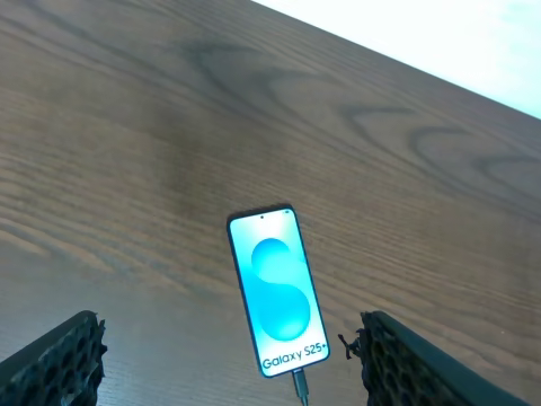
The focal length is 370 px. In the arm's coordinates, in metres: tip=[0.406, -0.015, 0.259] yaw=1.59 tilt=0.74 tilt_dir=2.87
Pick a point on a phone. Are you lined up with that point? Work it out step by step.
Phone: at (289, 337)
Where the gripper would land if lowered straight down: (155, 306)
Offset right in the image ≈ 0.129 m
Offset up in the image ≈ -0.030 m
Image right, in the arm's axes = (cos(yaw), sin(yaw)) = (cos(1.59), sin(1.59)) = (-0.019, 1.000)
Image up, in the arm's axes = (-sin(yaw), cos(yaw)) = (-1.000, -0.019)
Move = offset right × image right + offset up × image up = 0.129 × (-0.019, 1.000) + (-0.030) × (-1.000, -0.019) = (0.028, 0.130) m
New position = tip + move = (0.406, -0.015) + (0.028, 0.130) = (0.434, 0.115) m
Distance to move = √(0.028² + 0.130²) = 0.133 m
Lined up (within 0.02 m)? 0.133 ≥ 0.02, so no
